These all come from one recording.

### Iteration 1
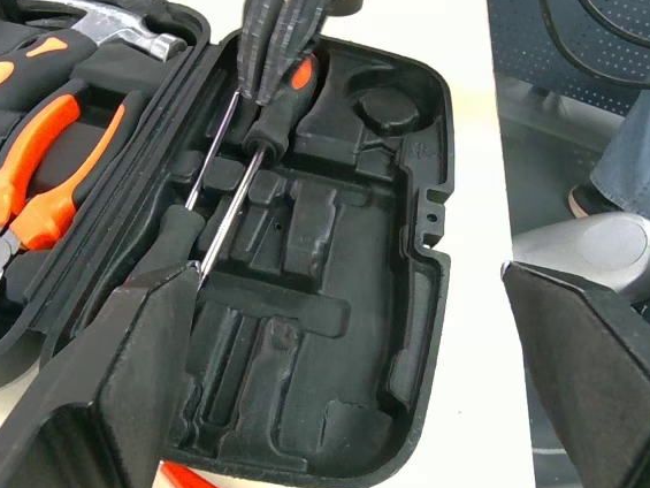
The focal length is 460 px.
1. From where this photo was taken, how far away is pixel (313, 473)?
148 mm
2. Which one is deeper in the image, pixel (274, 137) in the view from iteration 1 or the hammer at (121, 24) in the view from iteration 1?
the hammer at (121, 24) in the view from iteration 1
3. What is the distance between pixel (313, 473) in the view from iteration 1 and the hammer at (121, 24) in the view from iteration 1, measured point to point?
273 mm

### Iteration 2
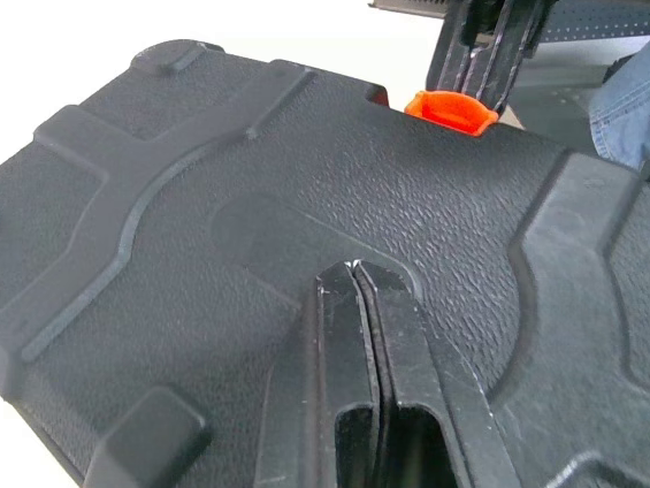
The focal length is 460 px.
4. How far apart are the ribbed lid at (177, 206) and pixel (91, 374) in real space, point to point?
50 mm
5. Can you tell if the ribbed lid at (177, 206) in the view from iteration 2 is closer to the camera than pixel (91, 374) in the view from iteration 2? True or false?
false
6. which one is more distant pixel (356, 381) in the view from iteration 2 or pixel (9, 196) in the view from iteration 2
pixel (9, 196) in the view from iteration 2
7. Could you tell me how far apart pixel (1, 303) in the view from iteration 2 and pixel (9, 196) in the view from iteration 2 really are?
40 mm
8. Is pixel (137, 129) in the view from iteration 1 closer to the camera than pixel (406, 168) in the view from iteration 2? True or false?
false
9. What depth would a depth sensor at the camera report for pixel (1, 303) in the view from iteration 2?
119 mm
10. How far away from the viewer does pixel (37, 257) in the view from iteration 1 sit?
180 mm
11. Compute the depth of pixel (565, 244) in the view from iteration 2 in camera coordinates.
107 mm
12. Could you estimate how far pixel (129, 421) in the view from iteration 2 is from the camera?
89 mm
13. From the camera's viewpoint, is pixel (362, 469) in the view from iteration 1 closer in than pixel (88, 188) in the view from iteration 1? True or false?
true
